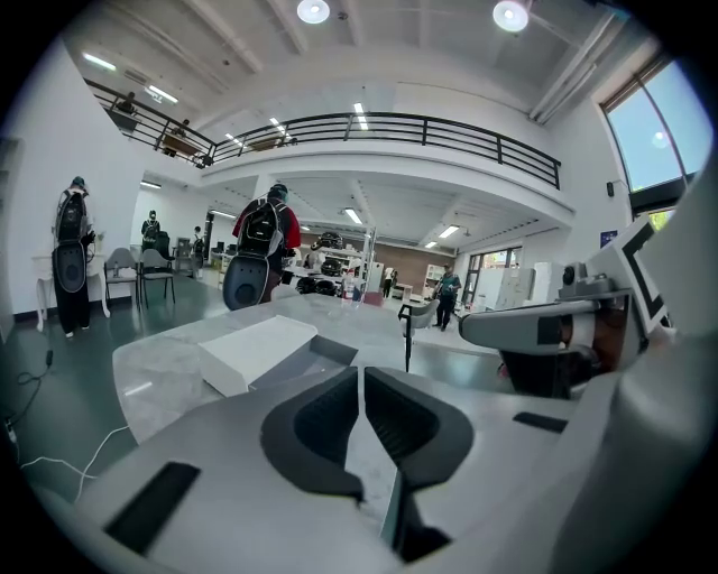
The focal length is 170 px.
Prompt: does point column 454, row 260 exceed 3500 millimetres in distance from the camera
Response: yes

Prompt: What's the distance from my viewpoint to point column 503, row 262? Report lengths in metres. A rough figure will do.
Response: approximately 3.95 metres

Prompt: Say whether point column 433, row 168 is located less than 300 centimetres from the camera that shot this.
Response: yes

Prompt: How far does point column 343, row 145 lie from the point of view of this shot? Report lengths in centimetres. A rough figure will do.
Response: approximately 208 centimetres

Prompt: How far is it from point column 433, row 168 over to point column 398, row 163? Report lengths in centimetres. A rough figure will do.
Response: approximately 49 centimetres

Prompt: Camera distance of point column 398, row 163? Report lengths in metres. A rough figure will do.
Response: approximately 2.02 metres

